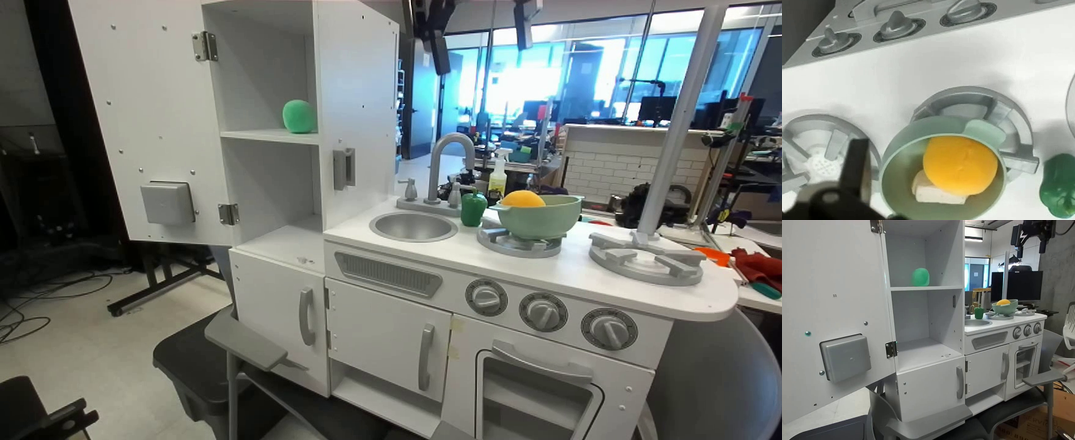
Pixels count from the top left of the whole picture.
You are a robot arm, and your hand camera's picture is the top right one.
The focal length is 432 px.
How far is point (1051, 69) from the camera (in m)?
0.400
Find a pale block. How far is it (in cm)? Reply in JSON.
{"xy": [939, 193], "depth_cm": 41.5}
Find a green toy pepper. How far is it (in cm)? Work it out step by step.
Pixel: (1065, 185)
Opposite edges: (1051, 157), (1074, 215)
Size in the image = √((1074 - 1051)² + (215 - 157)²) = 62 px
Actual size ≈ 6.4 cm
Depth = focal length · actual size / size in the image = 432 · 6.4 / 62 = 44.6 cm
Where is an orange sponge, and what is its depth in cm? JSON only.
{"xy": [959, 164], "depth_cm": 37.8}
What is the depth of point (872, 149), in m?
0.477
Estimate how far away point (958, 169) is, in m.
0.379
